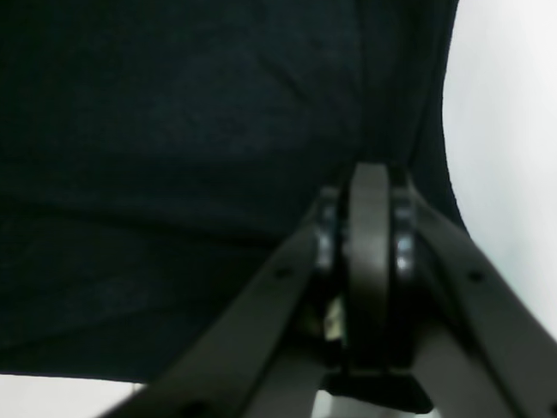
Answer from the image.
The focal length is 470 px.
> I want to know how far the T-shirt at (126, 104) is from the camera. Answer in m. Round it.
0.18 meters
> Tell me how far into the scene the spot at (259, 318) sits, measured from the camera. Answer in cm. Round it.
8 centimeters
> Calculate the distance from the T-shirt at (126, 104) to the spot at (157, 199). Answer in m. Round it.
0.04 meters
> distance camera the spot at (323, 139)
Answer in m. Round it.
0.17 meters
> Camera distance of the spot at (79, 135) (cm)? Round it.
19 centimeters
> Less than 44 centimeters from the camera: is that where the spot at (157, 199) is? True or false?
true
